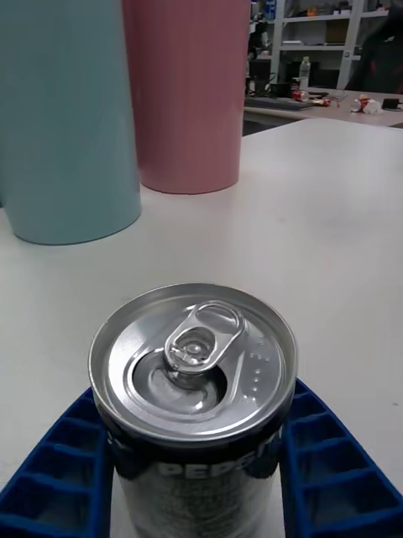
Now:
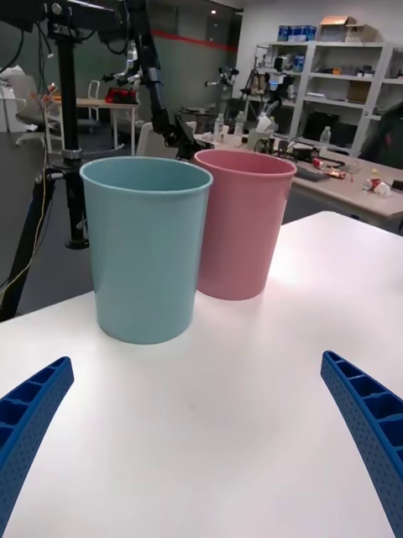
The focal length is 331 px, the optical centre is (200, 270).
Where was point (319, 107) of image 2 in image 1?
[297, 55]
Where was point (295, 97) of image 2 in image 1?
[271, 47]
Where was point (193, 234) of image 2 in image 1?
[103, 54]
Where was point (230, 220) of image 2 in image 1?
[171, 68]
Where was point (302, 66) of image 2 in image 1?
[274, 13]
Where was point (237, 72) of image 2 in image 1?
hidden
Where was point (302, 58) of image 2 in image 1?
[273, 3]
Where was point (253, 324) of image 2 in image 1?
[223, 212]
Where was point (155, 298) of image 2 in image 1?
[67, 163]
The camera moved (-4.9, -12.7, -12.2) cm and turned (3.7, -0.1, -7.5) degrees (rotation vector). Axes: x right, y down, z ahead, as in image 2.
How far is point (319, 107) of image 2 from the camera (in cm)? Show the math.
In image 1: (297, 55)
Lens distortion: small
Without the rotation = (297, 55) rotated by (-3.7, 0.1, 7.5) degrees = (319, 98)
Shift in y = 98 − 107 = -9 px, too small to triangulate
Estimated depth ≈ 684.6 cm
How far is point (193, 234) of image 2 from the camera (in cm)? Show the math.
In image 1: (103, 54)
Lens distortion: small
Without the rotation = (103, 54) rotated by (-3.7, 0.1, 7.5) degrees = (134, 73)
Shift in y = 73 − 234 = -161 px
Pixels from centre = 73 − 270 = -197 px
Depth = (focal length × move down − pixels from centre × move ahead) / shift = (331 × (-12.7) − (-197) × (-12.2)) / (-161) = (-4203.7 − 2403.4) / (-161) = -6607.1 / (-161) = 41.0 cm
